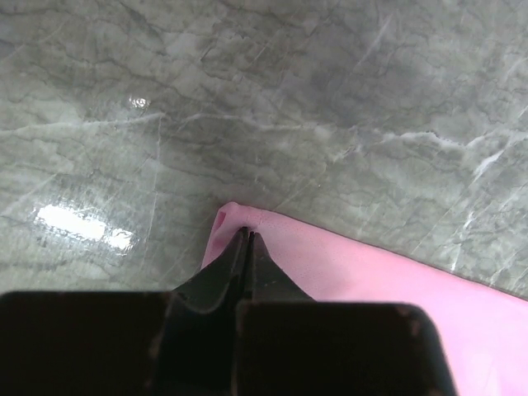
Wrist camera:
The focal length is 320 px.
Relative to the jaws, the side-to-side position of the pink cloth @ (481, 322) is 14.6 centimetres right.
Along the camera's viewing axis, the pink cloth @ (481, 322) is 20.4 centimetres out.
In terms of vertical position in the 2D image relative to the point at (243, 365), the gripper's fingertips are further up.
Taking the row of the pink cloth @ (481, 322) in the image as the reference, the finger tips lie above it.
